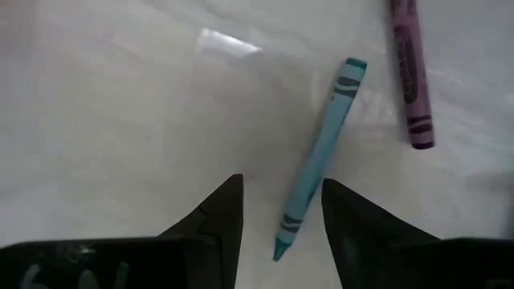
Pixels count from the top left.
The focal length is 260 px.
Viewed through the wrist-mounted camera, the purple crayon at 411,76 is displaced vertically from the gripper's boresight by 1.8 inches up.
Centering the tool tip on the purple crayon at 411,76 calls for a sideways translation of 1.9 inches right.
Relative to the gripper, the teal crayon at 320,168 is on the right.
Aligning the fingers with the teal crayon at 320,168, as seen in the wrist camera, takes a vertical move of 0.3 inches up.
